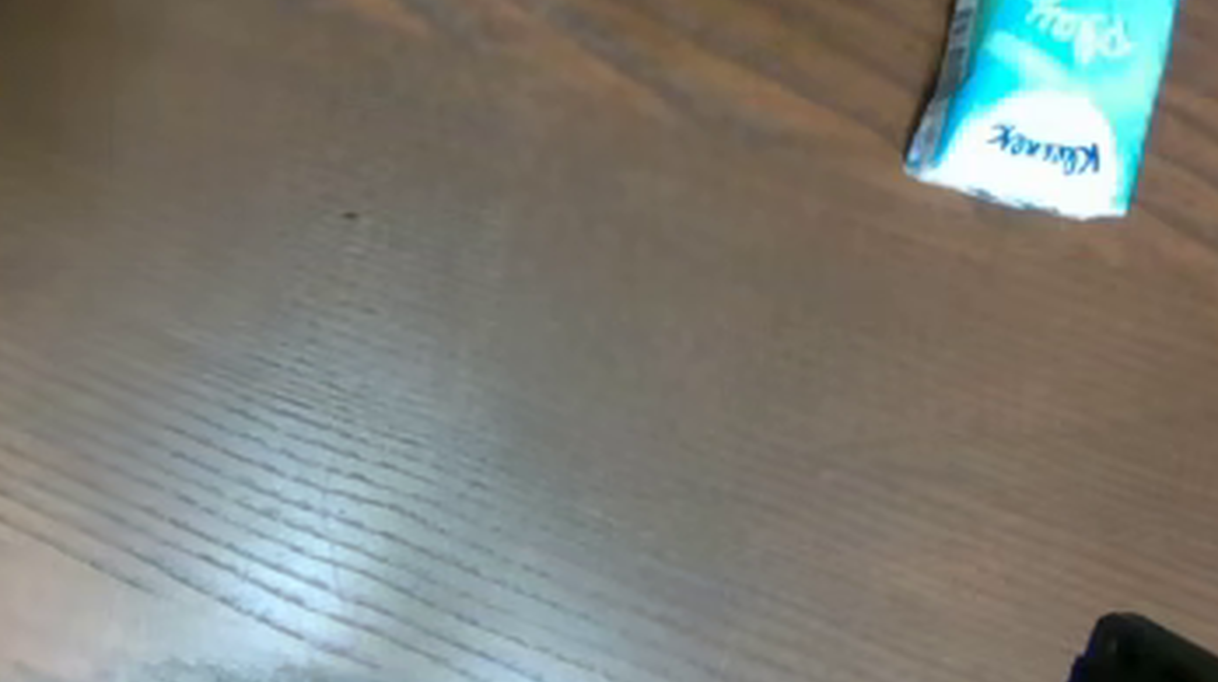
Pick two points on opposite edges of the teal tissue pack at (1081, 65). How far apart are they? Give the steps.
Physical span ≈ 5.1 cm
Edge pixels: (955, 29), (1157, 87)
Span in the image = √((1157 − 955)² + (87 − 29)²) = 210 px
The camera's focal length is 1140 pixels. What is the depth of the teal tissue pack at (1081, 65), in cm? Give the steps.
Depth = focal length × physical span / span in the image = 1140 × 5.1 / 210 = 27.7 cm
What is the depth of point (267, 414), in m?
0.33
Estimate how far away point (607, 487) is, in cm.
33.0
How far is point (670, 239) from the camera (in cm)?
32.3
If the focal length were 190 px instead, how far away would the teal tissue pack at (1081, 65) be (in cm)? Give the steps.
Depth = focal length × physical span / span in the image = 190 × 5.1 / 210 = 4.6 cm
